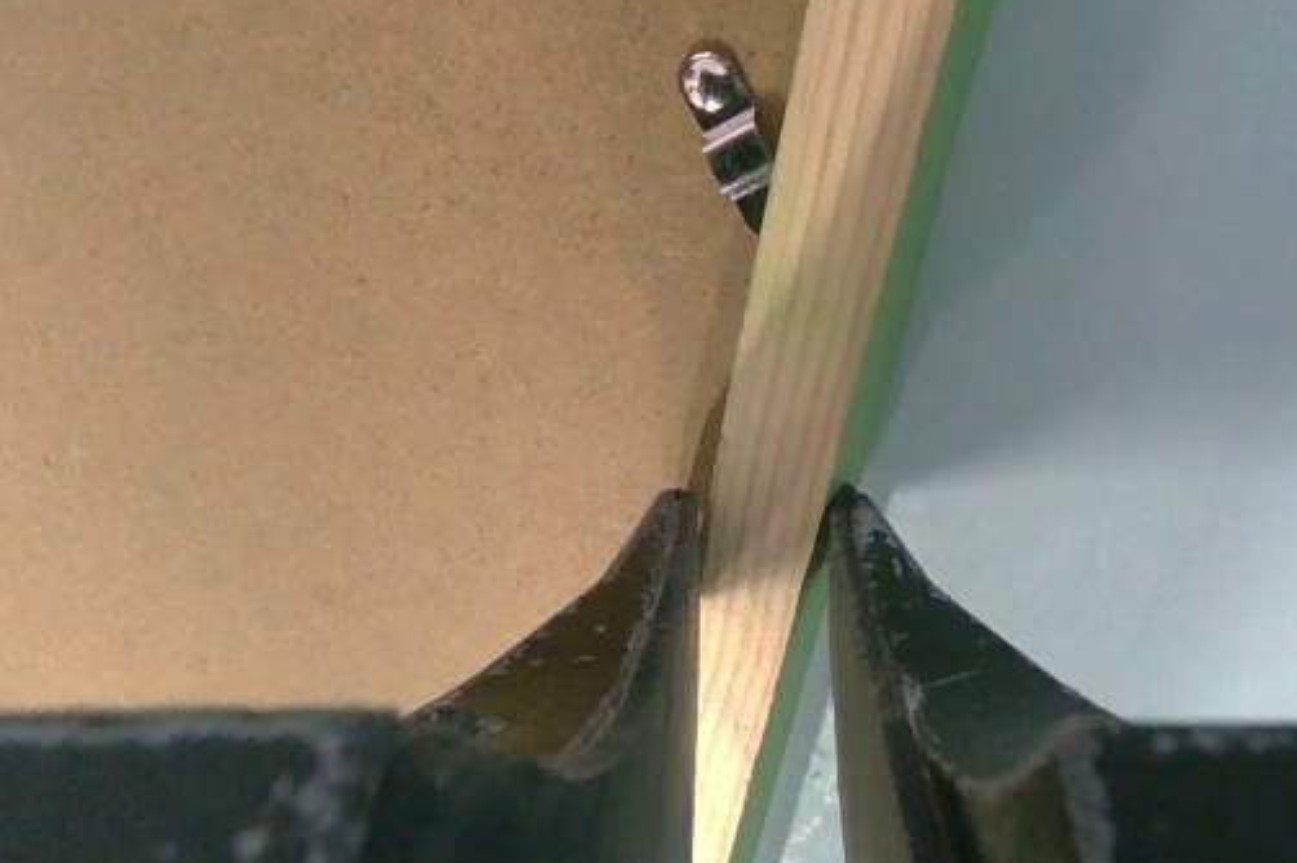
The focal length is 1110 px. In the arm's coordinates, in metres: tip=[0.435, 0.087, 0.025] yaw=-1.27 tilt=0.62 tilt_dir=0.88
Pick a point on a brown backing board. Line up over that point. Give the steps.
Brown backing board: pixel (213, 251)
Going straight down, the gripper lands at: (774, 518)
Error right in the picture ≈ -0.090 m
Error up in the picture ≈ 0.029 m
Picture right, in the arm's axes = (cos(yaw), sin(yaw)) = (cos(-1.27), sin(-1.27)) = (0.296, -0.955)
Picture up, in the arm's axes = (-sin(yaw), cos(yaw)) = (0.955, 0.296)
Move = error right × picture right + error up × picture up = -0.090 × (0.296, -0.955) + 0.029 × (0.955, 0.296) = (0.001, 0.095) m
New position = tip + move = (0.435, 0.087) + (0.001, 0.095) = (0.436, 0.182) m
Length of the move = √(0.001² + 0.095²) = 0.095 m
Lined up already (within 0.02 m)? 0.095 ≥ 0.02, so no
